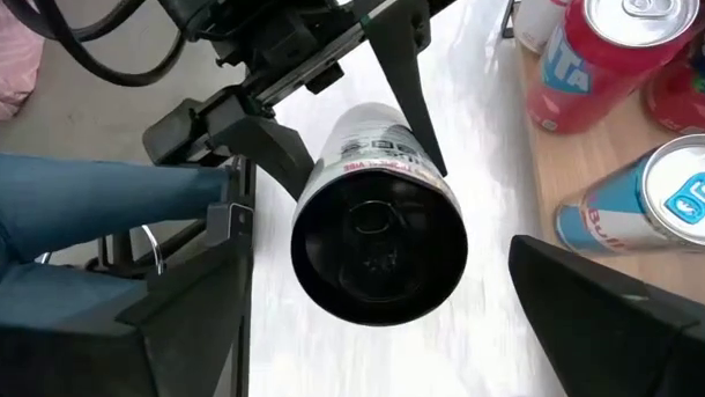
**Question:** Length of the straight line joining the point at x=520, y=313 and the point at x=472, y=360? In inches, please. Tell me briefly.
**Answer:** They're about 2.3 inches apart.

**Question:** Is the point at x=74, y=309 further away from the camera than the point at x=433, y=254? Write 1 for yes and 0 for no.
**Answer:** 1

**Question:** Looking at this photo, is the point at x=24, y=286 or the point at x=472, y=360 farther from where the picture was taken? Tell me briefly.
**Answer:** The point at x=24, y=286 is deeper.

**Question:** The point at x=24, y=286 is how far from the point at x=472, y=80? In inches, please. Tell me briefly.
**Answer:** Roughly 26.2 inches.

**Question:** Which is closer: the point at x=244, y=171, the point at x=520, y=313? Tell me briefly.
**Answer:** the point at x=520, y=313

